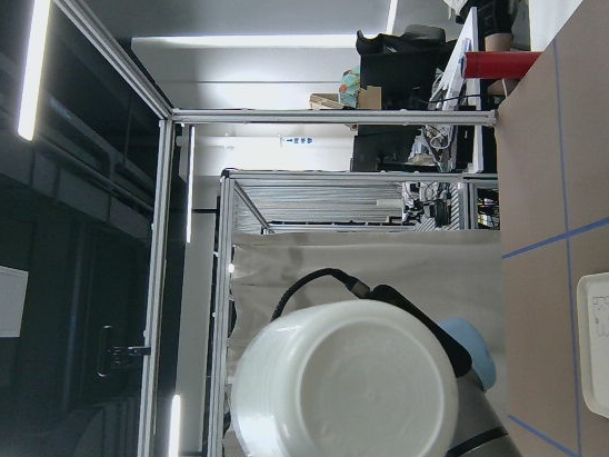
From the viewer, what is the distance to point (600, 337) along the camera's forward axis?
819 mm

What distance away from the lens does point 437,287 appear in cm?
190.9

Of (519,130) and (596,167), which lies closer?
(596,167)

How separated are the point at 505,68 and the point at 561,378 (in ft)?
2.41

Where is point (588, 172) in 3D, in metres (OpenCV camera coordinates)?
(0.489, -0.096, 0.874)

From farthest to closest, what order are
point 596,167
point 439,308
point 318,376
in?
point 439,308 → point 596,167 → point 318,376

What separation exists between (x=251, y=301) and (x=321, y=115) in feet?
2.77

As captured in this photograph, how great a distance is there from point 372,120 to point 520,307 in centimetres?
61.4

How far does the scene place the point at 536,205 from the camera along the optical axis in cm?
111.0

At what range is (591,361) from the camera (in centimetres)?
84.8

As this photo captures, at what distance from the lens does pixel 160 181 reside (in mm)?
1425

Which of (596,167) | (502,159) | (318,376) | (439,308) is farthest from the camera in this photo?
(439,308)

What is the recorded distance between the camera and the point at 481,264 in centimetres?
190.6

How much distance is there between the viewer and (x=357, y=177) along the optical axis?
211.0cm

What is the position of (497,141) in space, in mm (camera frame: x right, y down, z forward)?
(526, -237, 1393)

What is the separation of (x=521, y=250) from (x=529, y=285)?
0.300ft

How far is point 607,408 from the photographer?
2.613 feet

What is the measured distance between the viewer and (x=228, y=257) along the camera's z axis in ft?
6.59

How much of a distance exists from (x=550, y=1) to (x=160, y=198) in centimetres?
113.5

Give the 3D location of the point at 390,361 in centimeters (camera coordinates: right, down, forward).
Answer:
(5.0, 7.7, 29.4)

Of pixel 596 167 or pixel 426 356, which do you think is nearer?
pixel 426 356

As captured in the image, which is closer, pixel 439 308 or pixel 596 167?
pixel 596 167

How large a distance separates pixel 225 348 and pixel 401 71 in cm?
133.8
